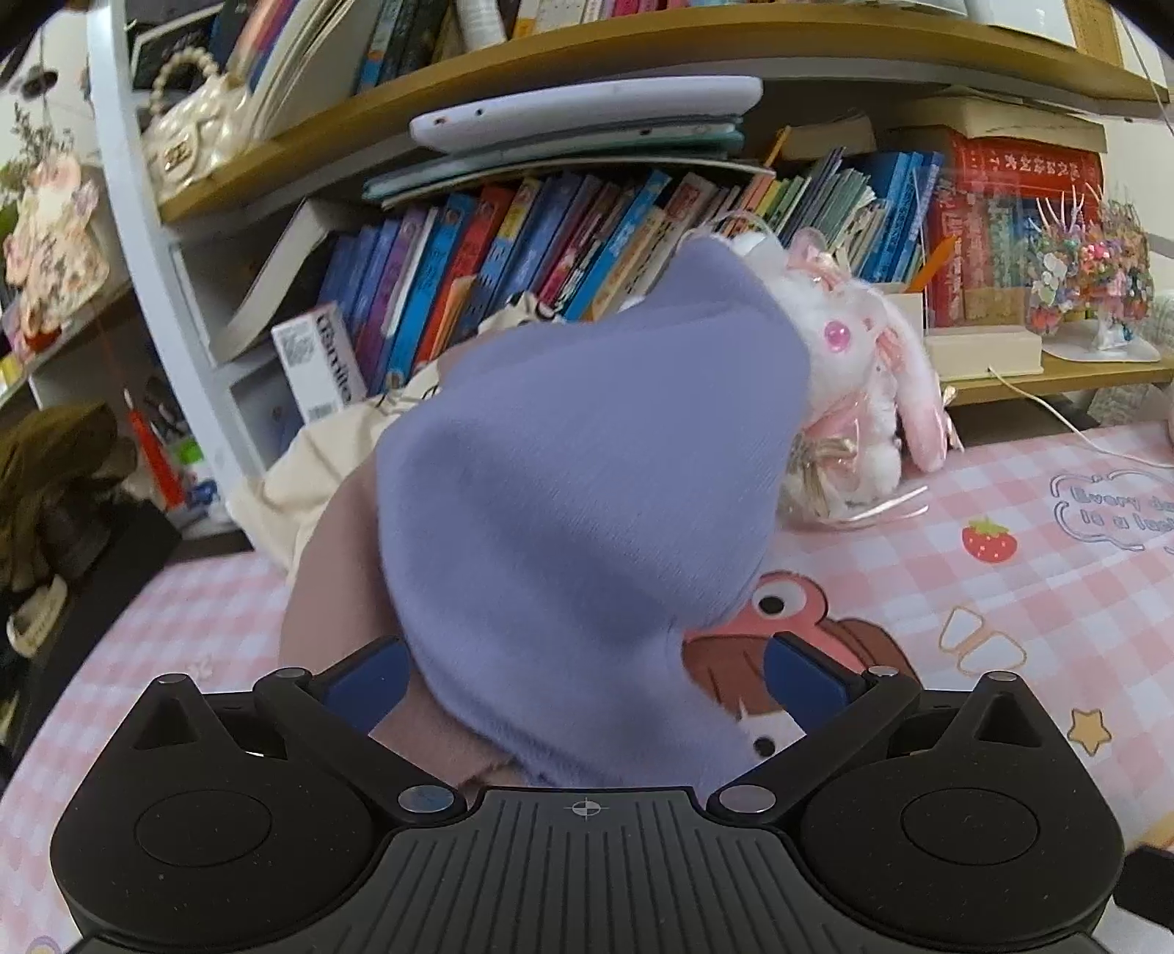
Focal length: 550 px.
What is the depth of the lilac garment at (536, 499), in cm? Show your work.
Real size ~ 14.0 cm
Edges: (377, 478), (771, 531)
Apparent size = sqrt((771 - 377)**2 + (531 - 478)**2) = 398 px
Depth = focal length * real size / apparent size = 550 * 14.0 / 398 = 19.3 cm
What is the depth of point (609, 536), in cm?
18.2
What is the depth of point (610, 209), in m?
0.366
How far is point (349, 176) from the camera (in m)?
0.400
